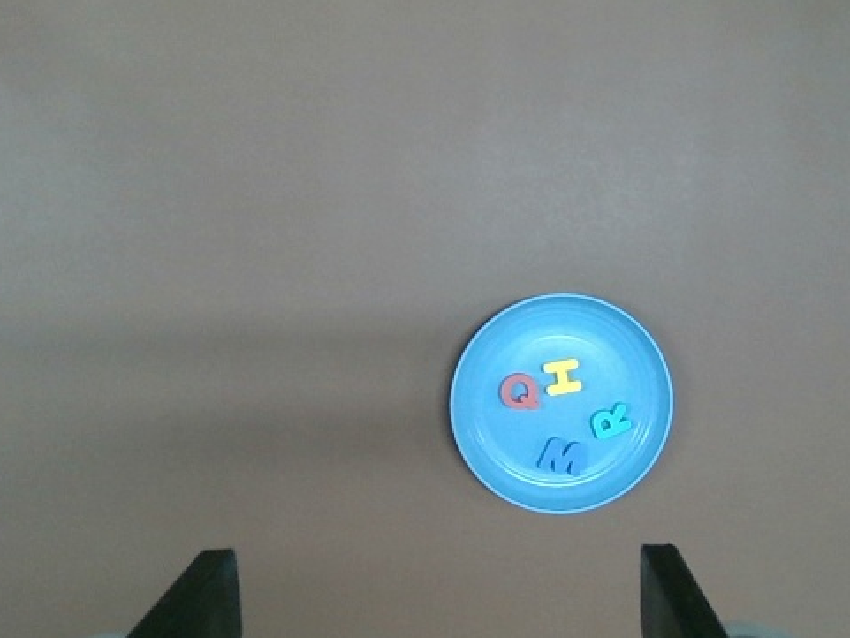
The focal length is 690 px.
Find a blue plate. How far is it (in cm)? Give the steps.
Location: (562, 396)
Edges: (451, 403), (672, 403)
Span in pixels = 672 - 451 = 221 px
Actual span ≈ 19.6 cm
Distance = focal length * actual span / span in pixels = 690 * 19.6 / 221 = 61.2 cm
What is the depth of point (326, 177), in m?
0.602
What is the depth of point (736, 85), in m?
0.608
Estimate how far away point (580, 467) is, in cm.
62.5
